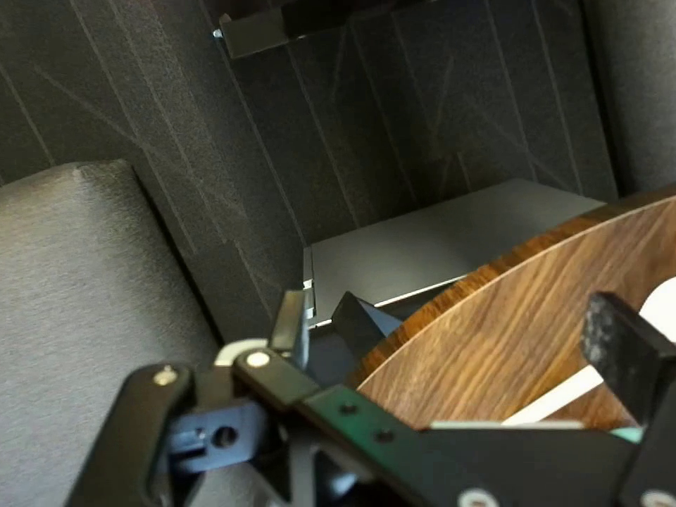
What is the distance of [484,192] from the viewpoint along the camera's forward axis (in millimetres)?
1404

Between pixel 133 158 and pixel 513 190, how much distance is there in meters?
1.00

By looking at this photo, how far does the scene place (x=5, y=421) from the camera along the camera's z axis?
103.1cm

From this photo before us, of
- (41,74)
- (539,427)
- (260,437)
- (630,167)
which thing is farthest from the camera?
(630,167)

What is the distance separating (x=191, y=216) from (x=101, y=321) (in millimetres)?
475

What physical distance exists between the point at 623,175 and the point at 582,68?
0.32 meters

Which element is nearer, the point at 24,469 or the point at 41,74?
the point at 24,469

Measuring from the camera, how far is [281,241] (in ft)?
4.77

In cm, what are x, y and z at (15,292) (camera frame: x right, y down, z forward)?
(-60.2, 7.3, 97.6)

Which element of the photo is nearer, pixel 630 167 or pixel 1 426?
pixel 1 426

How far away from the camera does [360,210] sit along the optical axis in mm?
1450

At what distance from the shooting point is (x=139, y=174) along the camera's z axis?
1374 mm

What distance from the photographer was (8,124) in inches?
51.77

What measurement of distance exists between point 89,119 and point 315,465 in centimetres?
142.7

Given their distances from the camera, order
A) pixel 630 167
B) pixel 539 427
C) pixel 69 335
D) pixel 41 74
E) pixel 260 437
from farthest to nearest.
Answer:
pixel 630 167
pixel 41 74
pixel 69 335
pixel 260 437
pixel 539 427

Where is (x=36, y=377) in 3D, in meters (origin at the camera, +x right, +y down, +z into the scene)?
(-0.585, 0.240, 1.013)

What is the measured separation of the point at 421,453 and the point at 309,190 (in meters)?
1.36

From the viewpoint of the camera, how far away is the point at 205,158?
54.10 inches

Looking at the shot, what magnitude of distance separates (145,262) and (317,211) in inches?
20.20

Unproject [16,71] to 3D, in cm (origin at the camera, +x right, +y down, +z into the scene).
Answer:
(-78.7, -44.7, 128.2)

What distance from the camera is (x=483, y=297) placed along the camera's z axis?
28.5 centimetres

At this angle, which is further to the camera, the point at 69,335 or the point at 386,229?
the point at 386,229

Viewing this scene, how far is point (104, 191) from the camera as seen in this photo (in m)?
1.04
